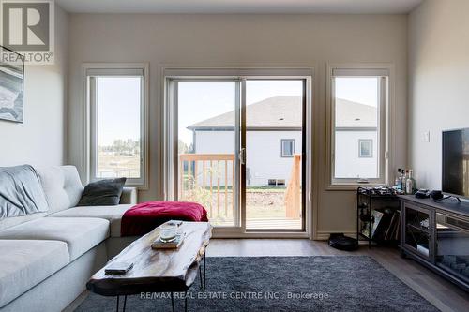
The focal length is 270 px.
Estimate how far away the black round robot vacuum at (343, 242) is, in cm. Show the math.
Endpoints: (328, 238), (358, 246)
Actual size ≈ 35.2 cm
Size in pixels = √((358 − 328)² + (246 − 238)²) = 31 px
Depth = focal length × actual size / size in pixels = 270 × 35.2 / 31 = 306.6 cm
